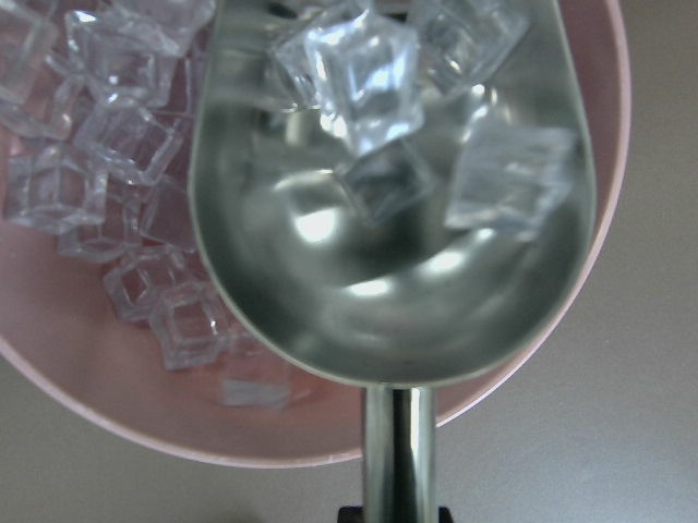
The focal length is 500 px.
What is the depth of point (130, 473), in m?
0.257
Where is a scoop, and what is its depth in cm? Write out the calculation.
Location: (400, 307)
Endpoints: (204, 261), (582, 261)
Size in the image = 582 − 204 = 378 px
Real size ≈ 9.8 cm
Depth = focal length × real size ÷ size in the image = 500 × 9.8 ÷ 378 = 13.0 cm
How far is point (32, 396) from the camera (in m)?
0.243
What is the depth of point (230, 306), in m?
0.124
